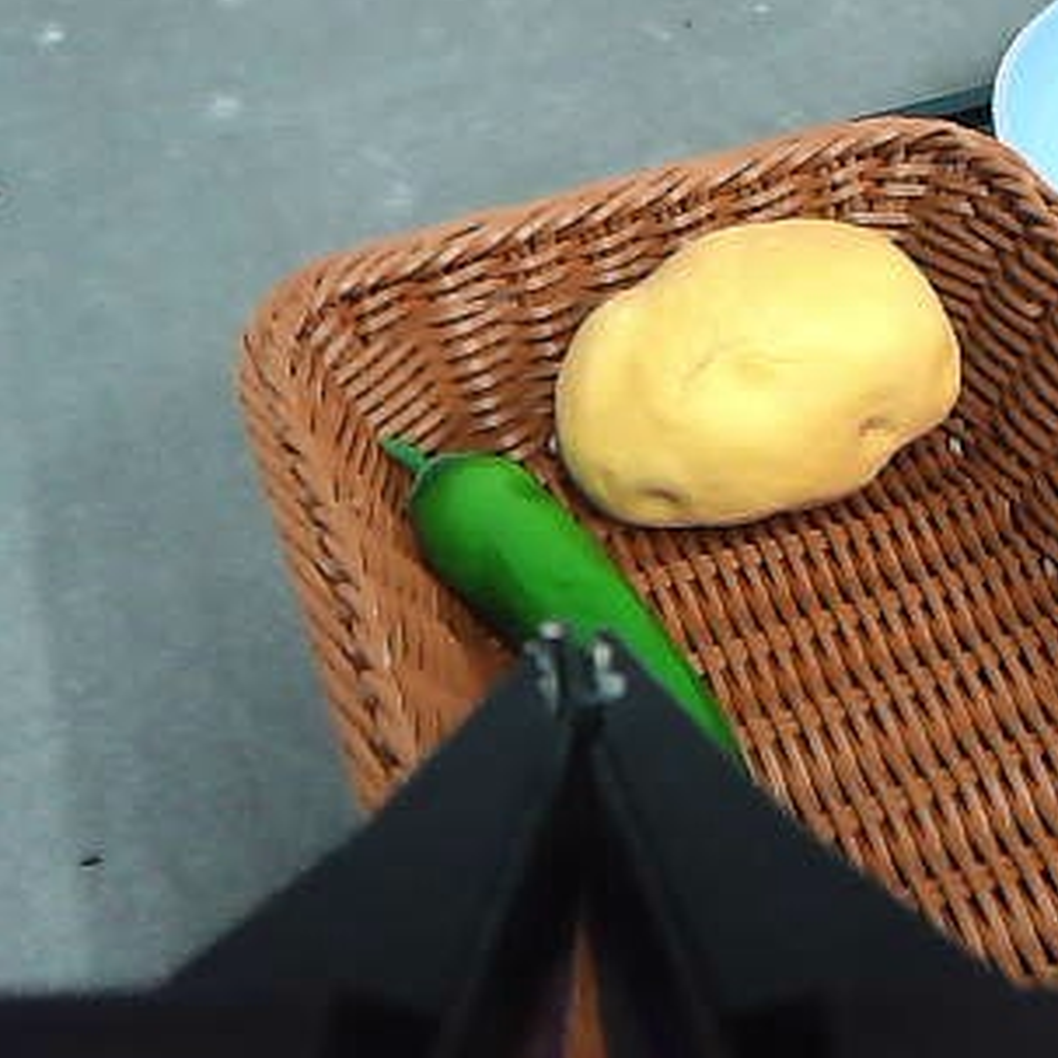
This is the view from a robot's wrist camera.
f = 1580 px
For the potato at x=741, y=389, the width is 3.5 inches.
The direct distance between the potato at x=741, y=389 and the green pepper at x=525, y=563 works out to 2.3 inches.
